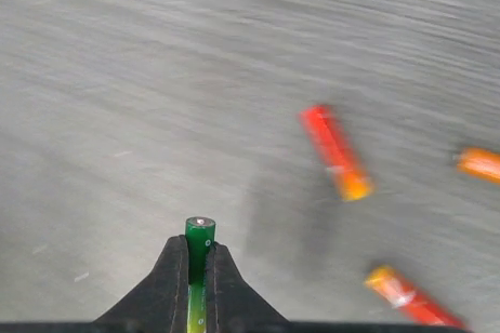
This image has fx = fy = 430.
Measured along its longest side, the red-orange battery located at <353, 183> is about 0.043 m.
Between the thin green battery located at <199, 231> and the red-orange battery located at <353, 183>, the more distant from the lens is the red-orange battery.
